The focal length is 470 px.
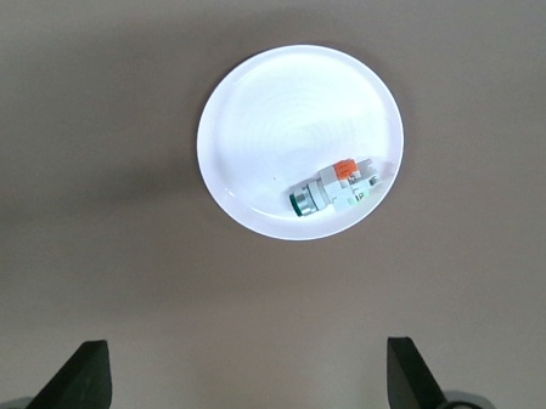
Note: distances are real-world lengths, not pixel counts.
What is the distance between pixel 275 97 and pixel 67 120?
0.190 meters

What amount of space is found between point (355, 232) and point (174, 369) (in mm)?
268

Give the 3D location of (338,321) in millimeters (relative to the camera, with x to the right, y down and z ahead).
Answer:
(73, 129, 528)

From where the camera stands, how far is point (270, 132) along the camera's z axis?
0.428 meters

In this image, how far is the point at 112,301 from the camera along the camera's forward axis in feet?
1.684

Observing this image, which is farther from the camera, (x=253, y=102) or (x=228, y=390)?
(x=228, y=390)

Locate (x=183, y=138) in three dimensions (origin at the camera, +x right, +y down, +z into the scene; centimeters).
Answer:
(-8.3, -6.1, 43.3)

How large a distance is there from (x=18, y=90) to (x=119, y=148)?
0.325 feet

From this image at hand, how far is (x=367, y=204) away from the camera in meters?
0.445

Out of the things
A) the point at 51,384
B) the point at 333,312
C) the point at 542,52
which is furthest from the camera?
the point at 333,312

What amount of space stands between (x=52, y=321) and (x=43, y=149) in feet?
0.659

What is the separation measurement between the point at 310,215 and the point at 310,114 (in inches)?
3.84

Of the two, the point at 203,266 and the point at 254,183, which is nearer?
the point at 254,183

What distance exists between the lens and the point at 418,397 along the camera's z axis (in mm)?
117

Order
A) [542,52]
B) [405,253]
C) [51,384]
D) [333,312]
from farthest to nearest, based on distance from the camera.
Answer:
[333,312]
[405,253]
[542,52]
[51,384]

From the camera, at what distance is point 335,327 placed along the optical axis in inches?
20.94

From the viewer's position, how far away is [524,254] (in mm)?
493

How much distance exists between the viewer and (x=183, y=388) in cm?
57.0

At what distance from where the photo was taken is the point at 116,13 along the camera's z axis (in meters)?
0.384

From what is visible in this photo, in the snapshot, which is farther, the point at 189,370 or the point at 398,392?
the point at 189,370

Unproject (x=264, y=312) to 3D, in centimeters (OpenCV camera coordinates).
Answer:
(-0.9, 11.7, 52.2)

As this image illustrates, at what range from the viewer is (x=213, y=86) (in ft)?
1.351

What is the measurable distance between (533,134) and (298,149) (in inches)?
8.74
